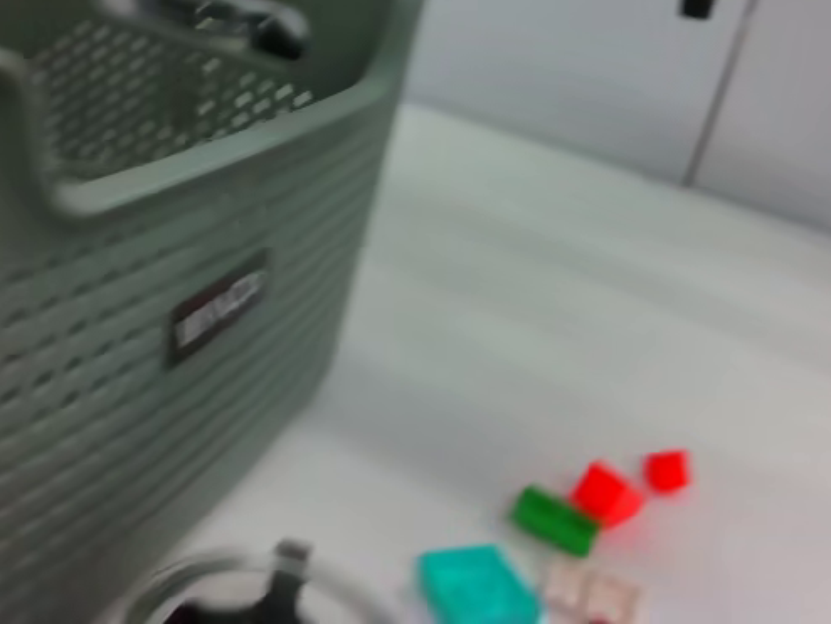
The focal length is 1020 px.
**If I'm looking through this camera, how far away is the small green block at (545, 515)? Reply in plain English.**
From the look of it, the small green block at (545, 515) is 15.3 inches from the camera.

**will need to grip the small green block at (545, 515), how wide is it
Reply in plain English.**
To fit around the small green block at (545, 515), the fingers should spread 0.7 inches.

